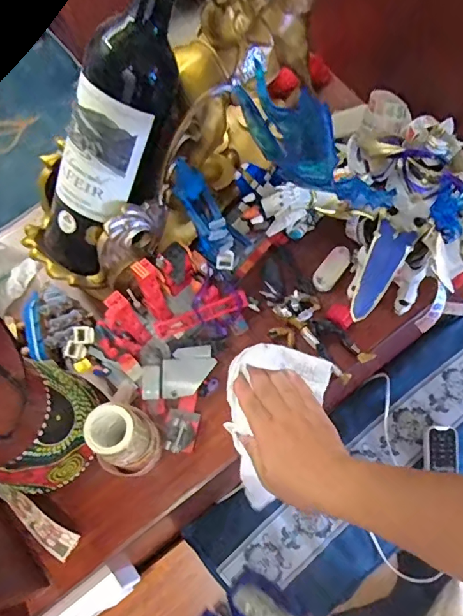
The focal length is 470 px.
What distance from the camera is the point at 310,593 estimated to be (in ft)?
2.059

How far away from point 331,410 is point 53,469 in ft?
1.542

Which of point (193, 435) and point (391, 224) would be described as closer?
point (391, 224)

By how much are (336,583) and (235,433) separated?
37.6 cm

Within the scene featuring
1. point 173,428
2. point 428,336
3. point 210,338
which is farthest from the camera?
point 428,336

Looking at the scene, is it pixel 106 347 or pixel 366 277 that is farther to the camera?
pixel 106 347

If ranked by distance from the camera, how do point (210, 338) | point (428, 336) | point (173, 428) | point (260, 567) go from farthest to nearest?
1. point (428, 336)
2. point (260, 567)
3. point (210, 338)
4. point (173, 428)

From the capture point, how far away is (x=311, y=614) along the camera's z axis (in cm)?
60.6

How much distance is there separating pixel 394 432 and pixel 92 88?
24.15 inches

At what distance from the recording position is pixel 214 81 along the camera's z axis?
453 millimetres

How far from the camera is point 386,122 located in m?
0.534

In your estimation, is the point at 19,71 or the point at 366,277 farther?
the point at 19,71

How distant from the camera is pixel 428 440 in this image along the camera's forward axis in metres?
0.700

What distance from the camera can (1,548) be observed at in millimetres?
412

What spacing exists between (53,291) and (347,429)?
48.2 cm

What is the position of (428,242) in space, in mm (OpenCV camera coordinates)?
(161, -51, 390)

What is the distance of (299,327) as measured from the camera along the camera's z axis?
1.586ft

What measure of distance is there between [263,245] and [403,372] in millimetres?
371

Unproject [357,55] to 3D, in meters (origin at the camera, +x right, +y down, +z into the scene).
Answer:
(0.149, -0.287, 0.596)

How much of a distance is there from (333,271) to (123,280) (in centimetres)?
22.3

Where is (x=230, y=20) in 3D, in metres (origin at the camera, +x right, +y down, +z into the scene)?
(0.001, -0.230, 0.429)

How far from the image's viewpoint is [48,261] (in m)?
0.477

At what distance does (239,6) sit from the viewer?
16.78 inches
